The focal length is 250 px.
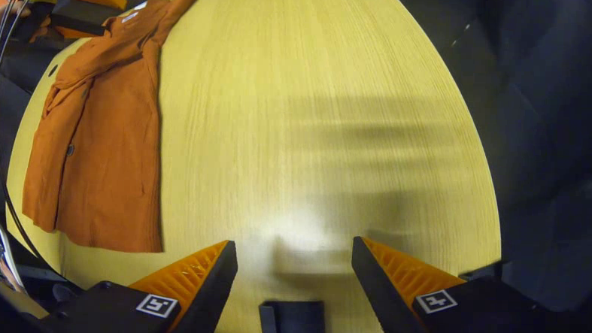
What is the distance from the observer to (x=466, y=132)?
19.1 centimetres

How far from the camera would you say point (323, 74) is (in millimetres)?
241

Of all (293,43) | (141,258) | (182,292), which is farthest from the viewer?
(293,43)

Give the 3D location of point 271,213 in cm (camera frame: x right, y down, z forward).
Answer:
(-2.2, 4.8, 20.8)

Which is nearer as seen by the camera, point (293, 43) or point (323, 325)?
point (323, 325)

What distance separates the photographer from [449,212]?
17.7 cm

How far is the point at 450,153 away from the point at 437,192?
4.4 centimetres

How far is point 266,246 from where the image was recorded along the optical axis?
7.89 inches

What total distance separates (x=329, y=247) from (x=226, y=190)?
11.1 cm

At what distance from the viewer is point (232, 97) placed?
0.254m

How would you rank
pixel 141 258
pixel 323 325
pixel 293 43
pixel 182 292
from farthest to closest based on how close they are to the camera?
pixel 293 43 → pixel 141 258 → pixel 323 325 → pixel 182 292

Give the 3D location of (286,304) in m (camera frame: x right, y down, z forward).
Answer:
(-0.008, 0.136, 0.176)

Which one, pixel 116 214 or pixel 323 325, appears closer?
pixel 323 325

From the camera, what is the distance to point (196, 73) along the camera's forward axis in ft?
0.916

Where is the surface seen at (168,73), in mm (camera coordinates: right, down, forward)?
(-186, -149, 292)

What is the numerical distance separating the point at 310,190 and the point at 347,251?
68 millimetres

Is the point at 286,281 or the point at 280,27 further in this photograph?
the point at 280,27

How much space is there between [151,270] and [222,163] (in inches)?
6.34

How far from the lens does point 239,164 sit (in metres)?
0.228

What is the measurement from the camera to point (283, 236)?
20.1cm

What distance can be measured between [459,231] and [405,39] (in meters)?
0.249

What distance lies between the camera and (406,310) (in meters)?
0.072
